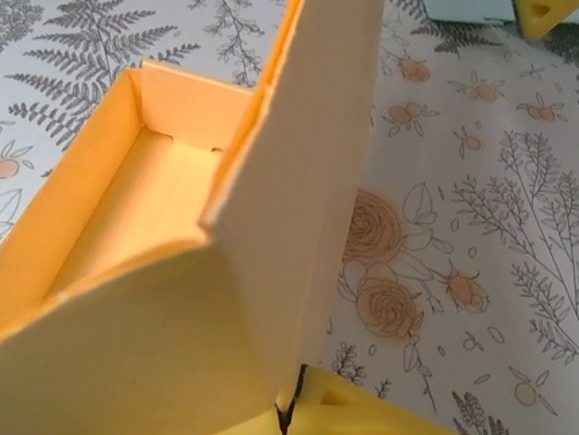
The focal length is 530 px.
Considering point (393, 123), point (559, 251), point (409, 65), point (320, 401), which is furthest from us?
point (409, 65)

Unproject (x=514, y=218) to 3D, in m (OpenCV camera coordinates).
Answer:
(0.113, 0.000, 0.267)

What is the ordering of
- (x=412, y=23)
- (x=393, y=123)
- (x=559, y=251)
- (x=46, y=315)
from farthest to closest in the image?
(x=412, y=23) → (x=393, y=123) → (x=559, y=251) → (x=46, y=315)

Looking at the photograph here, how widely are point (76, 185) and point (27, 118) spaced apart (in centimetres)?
7.4

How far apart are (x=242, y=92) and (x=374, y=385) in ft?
0.432

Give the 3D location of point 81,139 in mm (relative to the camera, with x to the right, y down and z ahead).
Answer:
(-81, -30, 202)

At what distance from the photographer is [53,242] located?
19.5 centimetres

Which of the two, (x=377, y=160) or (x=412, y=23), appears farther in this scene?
(x=412, y=23)

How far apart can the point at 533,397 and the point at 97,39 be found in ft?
0.909

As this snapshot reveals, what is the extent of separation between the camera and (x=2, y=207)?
0.225 m

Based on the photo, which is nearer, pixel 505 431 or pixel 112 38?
pixel 505 431

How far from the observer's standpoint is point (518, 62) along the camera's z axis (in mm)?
331

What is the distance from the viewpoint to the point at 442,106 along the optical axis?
0.985 ft

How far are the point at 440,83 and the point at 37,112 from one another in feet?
0.729

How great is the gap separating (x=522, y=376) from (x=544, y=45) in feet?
0.745

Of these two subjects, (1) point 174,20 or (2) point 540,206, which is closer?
(2) point 540,206

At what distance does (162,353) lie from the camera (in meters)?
0.053

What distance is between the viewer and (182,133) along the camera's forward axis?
243 millimetres

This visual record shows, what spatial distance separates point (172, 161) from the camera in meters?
0.240

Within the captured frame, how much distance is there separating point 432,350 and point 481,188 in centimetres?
9.4

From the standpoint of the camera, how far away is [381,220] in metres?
0.253

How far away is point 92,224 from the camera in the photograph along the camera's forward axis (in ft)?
0.709

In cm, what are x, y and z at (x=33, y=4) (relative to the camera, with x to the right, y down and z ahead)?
(-14.7, -12.2, 29.2)
